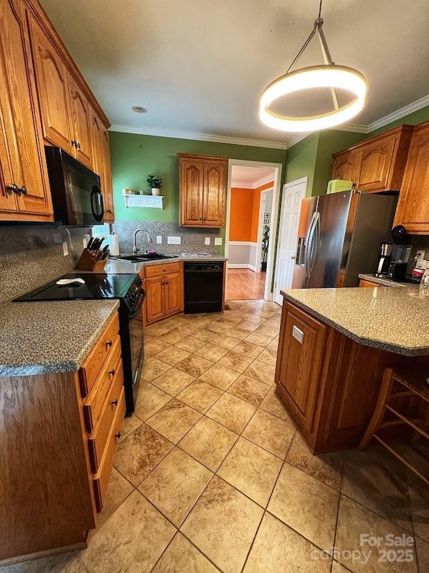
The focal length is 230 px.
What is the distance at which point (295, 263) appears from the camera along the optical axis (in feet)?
10.9

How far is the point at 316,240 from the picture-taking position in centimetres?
282

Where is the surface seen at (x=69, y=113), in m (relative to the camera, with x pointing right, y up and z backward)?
(-1.02, 1.22, -1.59)

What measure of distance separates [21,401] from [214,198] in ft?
10.7

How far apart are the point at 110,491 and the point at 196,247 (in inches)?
124

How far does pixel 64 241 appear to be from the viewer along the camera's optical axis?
2.09 meters

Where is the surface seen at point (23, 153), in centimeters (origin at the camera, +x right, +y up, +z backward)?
(-90, 62, -107)

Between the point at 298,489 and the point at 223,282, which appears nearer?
the point at 298,489

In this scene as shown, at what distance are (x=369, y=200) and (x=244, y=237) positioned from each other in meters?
5.09

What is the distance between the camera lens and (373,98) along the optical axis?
2371 mm

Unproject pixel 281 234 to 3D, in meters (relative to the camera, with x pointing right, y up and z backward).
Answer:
(1.19, 0.92, -4.04)

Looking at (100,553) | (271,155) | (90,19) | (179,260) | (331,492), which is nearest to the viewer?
(100,553)

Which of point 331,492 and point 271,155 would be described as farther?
point 271,155

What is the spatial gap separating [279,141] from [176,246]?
2.36m

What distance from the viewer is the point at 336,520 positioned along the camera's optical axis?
3.55 feet

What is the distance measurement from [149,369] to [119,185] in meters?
2.74

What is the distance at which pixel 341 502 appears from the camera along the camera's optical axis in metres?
1.15

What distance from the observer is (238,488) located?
121cm

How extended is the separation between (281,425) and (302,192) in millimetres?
3113

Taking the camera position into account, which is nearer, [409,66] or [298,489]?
[298,489]

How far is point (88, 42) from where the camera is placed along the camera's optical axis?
1.74 metres

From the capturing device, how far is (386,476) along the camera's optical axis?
1.28 m

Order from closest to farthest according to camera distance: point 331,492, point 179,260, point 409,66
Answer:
1. point 331,492
2. point 409,66
3. point 179,260
